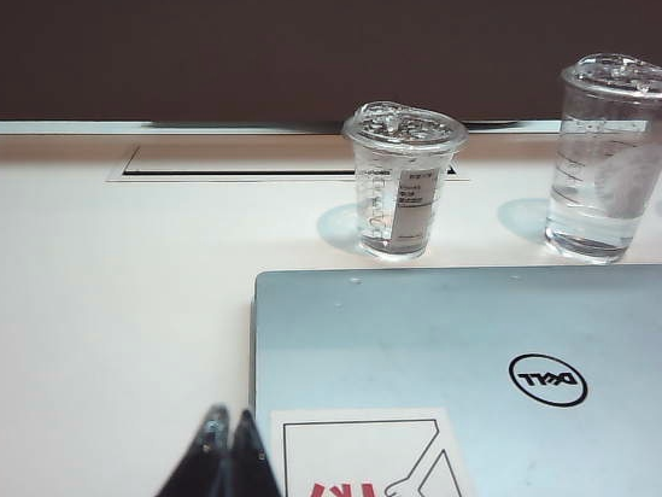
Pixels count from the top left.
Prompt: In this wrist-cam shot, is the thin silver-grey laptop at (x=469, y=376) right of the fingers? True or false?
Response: true

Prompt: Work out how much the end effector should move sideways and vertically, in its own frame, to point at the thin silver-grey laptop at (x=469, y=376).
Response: right 110 mm, then down 151 mm

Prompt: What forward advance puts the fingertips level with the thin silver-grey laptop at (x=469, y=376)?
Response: 159 mm

